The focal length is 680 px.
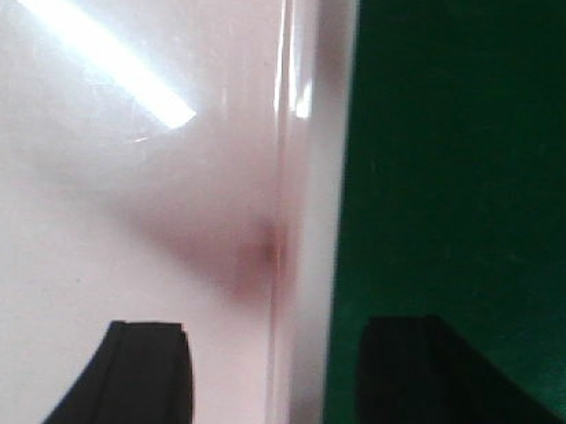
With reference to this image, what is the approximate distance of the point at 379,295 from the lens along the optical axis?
0.592ft

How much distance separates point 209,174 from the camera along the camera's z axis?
16.8 centimetres

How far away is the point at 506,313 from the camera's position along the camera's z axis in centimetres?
18.3

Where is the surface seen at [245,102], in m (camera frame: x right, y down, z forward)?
(-0.009, -0.027, 0.166)

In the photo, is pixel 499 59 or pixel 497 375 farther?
pixel 499 59

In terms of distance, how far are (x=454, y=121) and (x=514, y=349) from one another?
0.07 metres

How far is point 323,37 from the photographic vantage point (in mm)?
173

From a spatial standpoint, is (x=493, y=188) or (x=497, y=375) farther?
(x=493, y=188)

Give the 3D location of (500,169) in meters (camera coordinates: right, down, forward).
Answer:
(0.055, -0.011, 0.172)

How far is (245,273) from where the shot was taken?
0.17 metres

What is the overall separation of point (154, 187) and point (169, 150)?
0.01 metres

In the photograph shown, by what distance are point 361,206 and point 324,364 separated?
5.4cm

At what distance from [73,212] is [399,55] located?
91mm

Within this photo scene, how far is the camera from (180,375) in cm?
9.9

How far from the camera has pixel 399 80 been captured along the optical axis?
16.5cm

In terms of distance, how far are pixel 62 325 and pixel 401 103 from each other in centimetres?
10.4

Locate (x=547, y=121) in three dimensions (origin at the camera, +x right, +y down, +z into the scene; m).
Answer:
(0.066, -0.023, 0.170)

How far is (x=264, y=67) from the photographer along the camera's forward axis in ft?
0.54

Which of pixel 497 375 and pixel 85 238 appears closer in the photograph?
pixel 497 375

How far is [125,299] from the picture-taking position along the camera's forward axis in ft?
0.57

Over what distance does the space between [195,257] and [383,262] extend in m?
0.05
